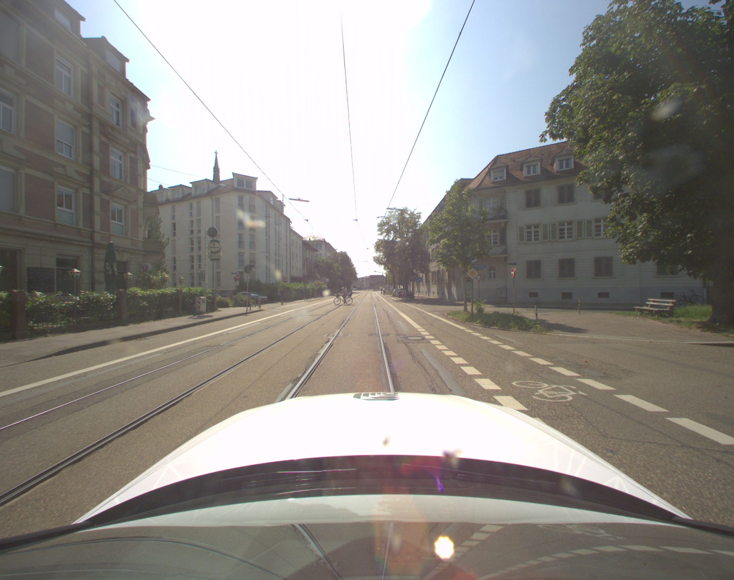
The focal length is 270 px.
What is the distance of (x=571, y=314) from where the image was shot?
15.0 metres

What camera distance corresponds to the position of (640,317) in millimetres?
12240

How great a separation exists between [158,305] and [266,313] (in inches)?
217

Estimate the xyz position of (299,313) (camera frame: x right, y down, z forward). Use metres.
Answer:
(-4.59, 1.58, 17.39)

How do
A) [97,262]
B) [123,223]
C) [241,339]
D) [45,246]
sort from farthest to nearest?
[123,223] > [97,262] > [45,246] > [241,339]

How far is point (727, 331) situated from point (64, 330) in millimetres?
21709

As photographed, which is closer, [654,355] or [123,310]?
[654,355]

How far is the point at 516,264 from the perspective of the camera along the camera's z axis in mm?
25950

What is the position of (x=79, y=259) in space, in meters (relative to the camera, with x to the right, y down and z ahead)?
(-16.93, -1.64, 15.86)

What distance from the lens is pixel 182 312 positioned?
15608mm

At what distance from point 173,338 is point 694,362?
13.7m

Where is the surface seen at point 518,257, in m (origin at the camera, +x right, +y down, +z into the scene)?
(13.76, -2.92, 25.89)

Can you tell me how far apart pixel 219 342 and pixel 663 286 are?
30639 mm

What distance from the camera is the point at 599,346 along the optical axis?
7262 millimetres

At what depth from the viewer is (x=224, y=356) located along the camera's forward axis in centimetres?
633

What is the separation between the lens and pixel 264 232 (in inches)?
1686

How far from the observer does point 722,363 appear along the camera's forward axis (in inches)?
214

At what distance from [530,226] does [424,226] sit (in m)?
15.6

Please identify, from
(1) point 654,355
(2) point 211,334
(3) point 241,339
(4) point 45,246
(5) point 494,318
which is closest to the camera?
(1) point 654,355

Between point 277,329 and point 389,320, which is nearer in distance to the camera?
point 277,329

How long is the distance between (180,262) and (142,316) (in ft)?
117

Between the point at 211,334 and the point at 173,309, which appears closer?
the point at 211,334

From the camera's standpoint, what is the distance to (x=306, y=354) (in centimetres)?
649
